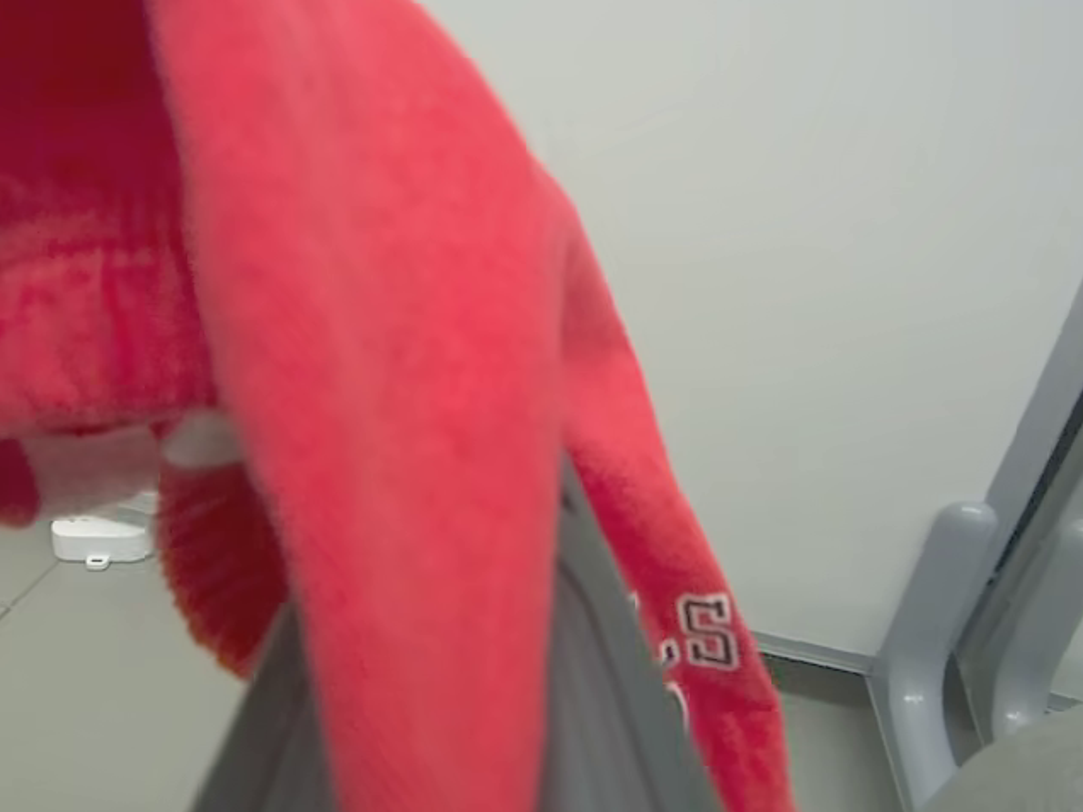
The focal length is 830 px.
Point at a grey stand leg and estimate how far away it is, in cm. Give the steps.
Pixel: (959, 550)
Endpoints: (898, 793), (955, 504)
Size in pixels = sqrt((955 - 898)^2 + (793 - 504)^2) = 295 px
Actual size: about 21.2 cm
Distance from the camera = focal length * actual size / size in pixels = 830 * 21.2 / 295 = 59.6 cm
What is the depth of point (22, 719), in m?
0.642
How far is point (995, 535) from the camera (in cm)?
58.0
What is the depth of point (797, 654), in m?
0.674
